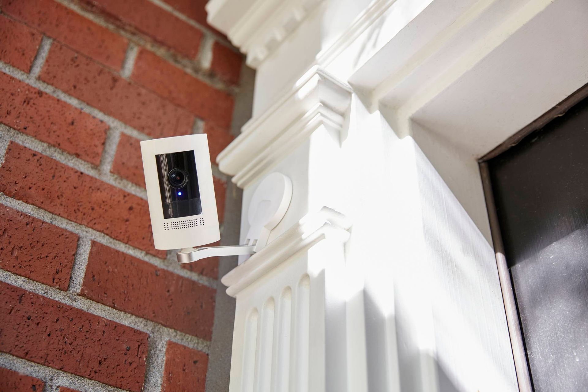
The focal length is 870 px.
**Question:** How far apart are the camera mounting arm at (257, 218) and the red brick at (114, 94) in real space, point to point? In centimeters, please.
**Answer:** The segment joining the camera mounting arm at (257, 218) and the red brick at (114, 94) has a length of 25.5 cm.

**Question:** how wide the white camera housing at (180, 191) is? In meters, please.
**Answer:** The real width of the white camera housing at (180, 191) is roughly 0.068 m.

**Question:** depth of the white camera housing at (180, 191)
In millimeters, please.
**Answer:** The distance from the camera to the white camera housing at (180, 191) is 888 mm.

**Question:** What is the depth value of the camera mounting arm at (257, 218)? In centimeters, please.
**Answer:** The distance between the lens and the camera mounting arm at (257, 218) is 97.1 cm.

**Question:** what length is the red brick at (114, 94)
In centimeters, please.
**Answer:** The longest visible dimension of the red brick at (114, 94) is 19.9 cm.

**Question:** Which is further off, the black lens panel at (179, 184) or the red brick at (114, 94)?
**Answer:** Comparing the red brick at (114, 94) and the black lens panel at (179, 184), the more distant object is the red brick.

